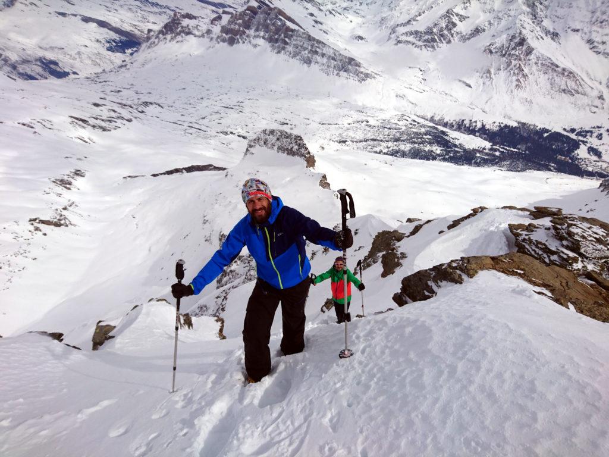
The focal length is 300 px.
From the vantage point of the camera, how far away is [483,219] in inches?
613

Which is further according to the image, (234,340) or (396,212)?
(396,212)

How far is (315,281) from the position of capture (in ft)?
20.9

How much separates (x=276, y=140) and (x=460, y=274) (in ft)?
148

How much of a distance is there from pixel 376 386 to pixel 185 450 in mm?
2233

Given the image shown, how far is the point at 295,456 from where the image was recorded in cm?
291

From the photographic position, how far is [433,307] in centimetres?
549

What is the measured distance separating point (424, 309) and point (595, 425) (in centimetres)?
309

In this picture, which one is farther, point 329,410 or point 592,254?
point 592,254

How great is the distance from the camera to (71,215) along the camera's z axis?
3628cm

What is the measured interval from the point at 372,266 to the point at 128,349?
12.8 m

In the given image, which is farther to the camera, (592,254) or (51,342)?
(592,254)

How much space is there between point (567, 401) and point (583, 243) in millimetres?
11532

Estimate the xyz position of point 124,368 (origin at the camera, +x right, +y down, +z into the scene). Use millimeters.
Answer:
(-4038, 3144, 6684)

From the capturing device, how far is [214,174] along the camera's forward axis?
45781 mm

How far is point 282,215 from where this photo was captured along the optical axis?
173 inches

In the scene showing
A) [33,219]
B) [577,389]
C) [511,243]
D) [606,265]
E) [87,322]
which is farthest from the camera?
[33,219]

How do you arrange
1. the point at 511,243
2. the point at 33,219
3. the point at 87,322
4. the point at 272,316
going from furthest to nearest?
the point at 33,219 → the point at 87,322 → the point at 511,243 → the point at 272,316

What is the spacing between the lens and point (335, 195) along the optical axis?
35.2m

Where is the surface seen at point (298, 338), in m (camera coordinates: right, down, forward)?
(-0.10, 1.86, 5.05)

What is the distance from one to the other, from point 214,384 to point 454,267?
662 cm

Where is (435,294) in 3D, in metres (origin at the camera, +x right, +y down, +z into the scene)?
(3.35, 1.68, 7.62)

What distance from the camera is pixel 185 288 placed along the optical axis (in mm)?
4438
